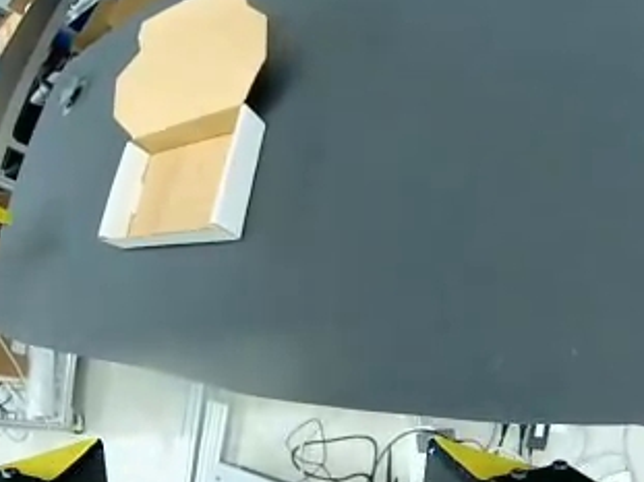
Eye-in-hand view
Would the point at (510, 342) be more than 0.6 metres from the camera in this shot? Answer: no
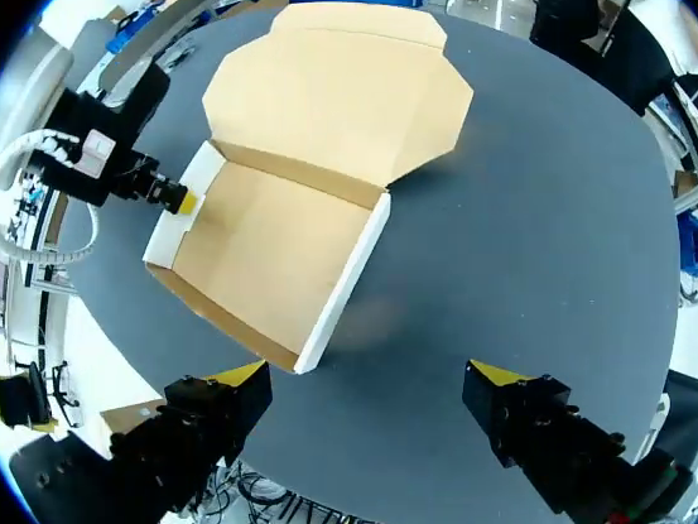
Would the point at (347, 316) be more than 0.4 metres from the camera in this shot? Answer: no
